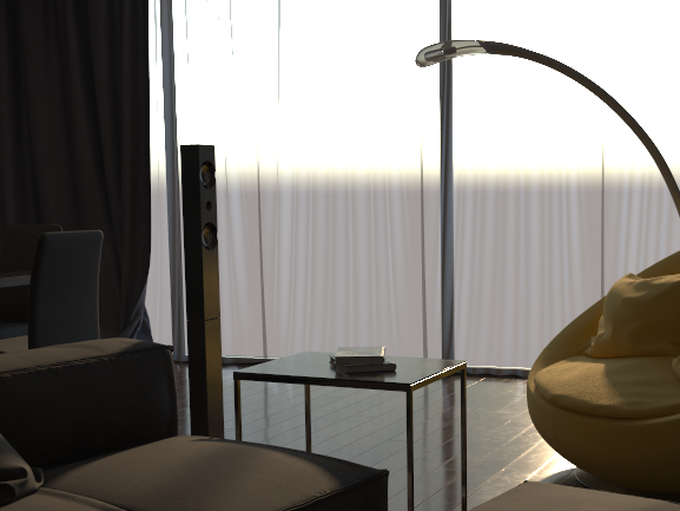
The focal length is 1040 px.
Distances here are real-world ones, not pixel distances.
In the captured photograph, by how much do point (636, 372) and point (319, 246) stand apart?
3148mm

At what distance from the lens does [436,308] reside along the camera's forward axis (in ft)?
20.8

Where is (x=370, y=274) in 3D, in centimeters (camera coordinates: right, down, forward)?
(20, 12, 652)

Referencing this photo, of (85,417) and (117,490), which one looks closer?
(117,490)

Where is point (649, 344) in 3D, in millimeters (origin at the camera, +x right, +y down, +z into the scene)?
(1208, 343, 3946)

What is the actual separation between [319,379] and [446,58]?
199 centimetres

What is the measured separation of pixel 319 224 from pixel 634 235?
195 cm

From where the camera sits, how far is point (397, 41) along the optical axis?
630cm

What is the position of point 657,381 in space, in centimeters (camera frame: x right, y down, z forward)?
(113, 45, 359)

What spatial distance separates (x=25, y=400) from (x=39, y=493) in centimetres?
42

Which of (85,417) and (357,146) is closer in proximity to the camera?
(85,417)

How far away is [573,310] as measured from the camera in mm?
5989

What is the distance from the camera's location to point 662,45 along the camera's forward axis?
5.77 meters

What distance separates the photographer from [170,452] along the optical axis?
2.70 meters

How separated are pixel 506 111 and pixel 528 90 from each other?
184 millimetres

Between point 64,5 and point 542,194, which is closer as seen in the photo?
point 542,194

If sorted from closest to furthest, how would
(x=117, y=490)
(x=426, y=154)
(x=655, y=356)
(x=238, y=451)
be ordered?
(x=117, y=490)
(x=238, y=451)
(x=655, y=356)
(x=426, y=154)

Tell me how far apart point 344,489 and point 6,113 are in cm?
529

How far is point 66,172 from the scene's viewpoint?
713cm

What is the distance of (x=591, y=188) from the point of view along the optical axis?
594 centimetres

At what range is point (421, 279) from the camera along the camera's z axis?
6361 mm

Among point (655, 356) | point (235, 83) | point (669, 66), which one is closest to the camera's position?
point (655, 356)

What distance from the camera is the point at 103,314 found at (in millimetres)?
7078
